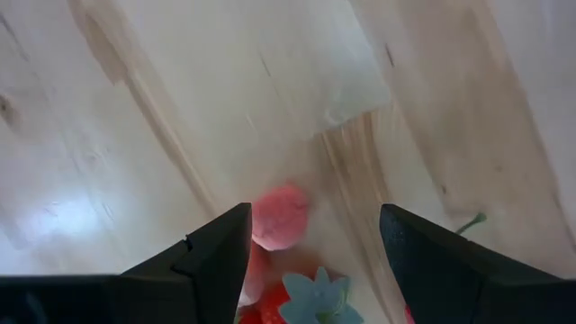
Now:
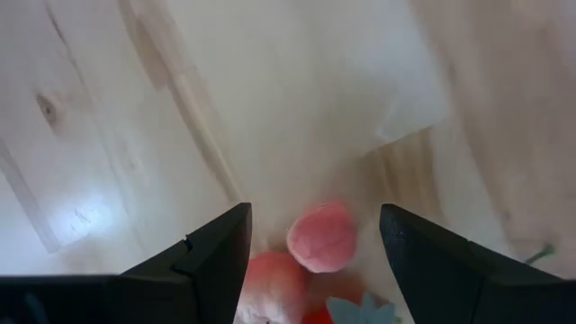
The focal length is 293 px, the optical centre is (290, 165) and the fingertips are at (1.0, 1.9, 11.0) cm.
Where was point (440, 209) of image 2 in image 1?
[385, 184]
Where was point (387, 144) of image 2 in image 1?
[334, 127]
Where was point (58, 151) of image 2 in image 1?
[17, 147]
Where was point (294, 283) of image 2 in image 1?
[253, 263]
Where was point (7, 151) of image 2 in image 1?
out of view
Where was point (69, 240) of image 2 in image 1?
[38, 236]
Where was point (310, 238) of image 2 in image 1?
[264, 219]
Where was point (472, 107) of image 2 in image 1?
[412, 92]
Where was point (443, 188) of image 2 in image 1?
[387, 165]
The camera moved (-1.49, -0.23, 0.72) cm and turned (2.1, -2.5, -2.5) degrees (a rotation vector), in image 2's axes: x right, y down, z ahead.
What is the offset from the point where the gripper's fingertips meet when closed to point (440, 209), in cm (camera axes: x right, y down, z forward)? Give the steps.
In image 1: (385, 184)
Lens distortion: small
Without the rotation = (385, 184) rotated by (-2.1, 2.5, 2.5) degrees = (399, 200)
Disparity in x = 399 - 440 = -41 px
Pixels from centre = 399 - 290 = 109 px
Depth = (focal length · move right - pixels from centre · move ahead) / disparity = (293 · (-1.49) - 109 · 0.72) / (-41) = (-436.57 - 78.48) / (-41) = -515.05 / (-41) = 12.6 cm
Right of the camera = (x - centre x) · depth / focal length = (440 - 290) · 12.6 / 293 = 6.5 cm
Down from the camera = (y - centre y) · depth / focal length = (209 - 165) · 12.6 / 293 = 1.9 cm
From the fingertips = (right, down, depth) - fingertips = (6.5, 1.9, 12.6) - (1.0, 1.9, 11.0) = (5.5, 0.0, 1.6) cm
Between the fingers? no
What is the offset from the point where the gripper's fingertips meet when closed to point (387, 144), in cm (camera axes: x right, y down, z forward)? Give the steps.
In image 1: (334, 127)
Lens distortion: small
Without the rotation = (334, 127) rotated by (-2.1, 2.5, 2.5) degrees = (348, 140)
Disparity in x = 348 - 387 = -39 px
Pixels from centre = 348 - 290 = 58 px
Depth = (focal length · move right - pixels from centre · move ahead) / disparity = (293 · (-1.49) - 58 · 0.72) / (-39) = (-436.57 - 41.76) / (-39) = -478.33 / (-39) = 12.3 cm
Right of the camera = (x - centre x) · depth / focal length = (387 - 290) · 12.3 / 293 = 4.1 cm
Down from the camera = (y - centre y) · depth / focal length = (144 - 165) · 12.3 / 293 = -0.9 cm
From the fingertips = (right, down, depth) - fingertips = (4.1, -0.9, 12.3) - (1.0, 1.9, 11.0) = (3.1, -2.8, 1.3) cm
Between the fingers? no
